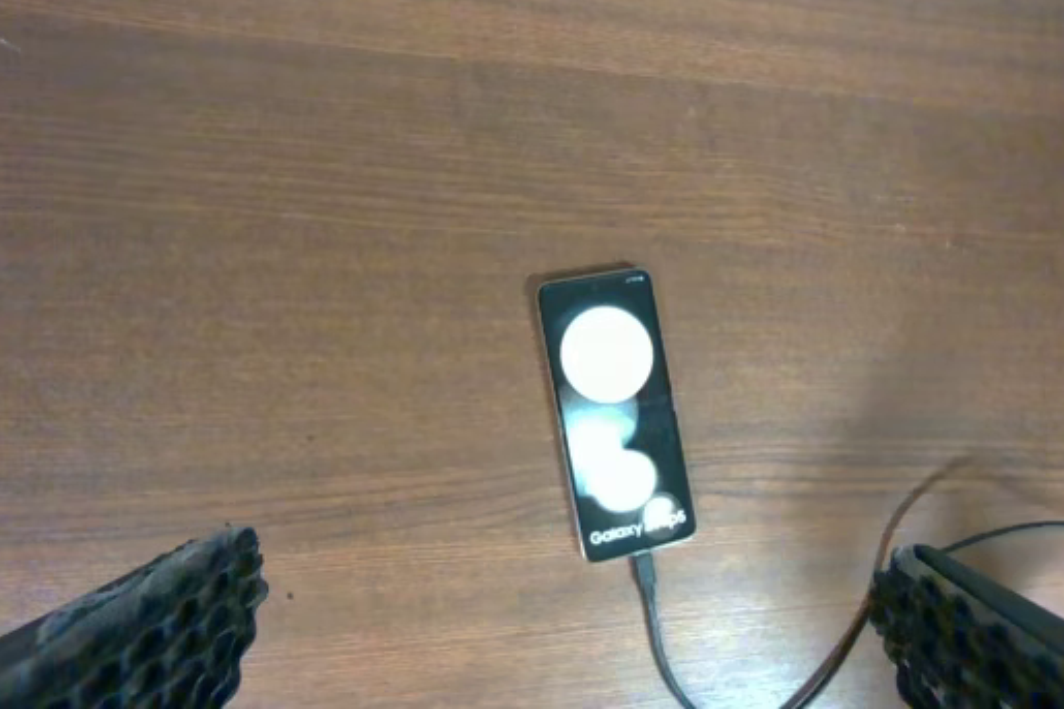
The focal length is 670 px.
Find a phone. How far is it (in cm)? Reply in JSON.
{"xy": [620, 449], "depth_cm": 39.5}
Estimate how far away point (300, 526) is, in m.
0.36
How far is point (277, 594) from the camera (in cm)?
35.1
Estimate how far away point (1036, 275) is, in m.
0.49
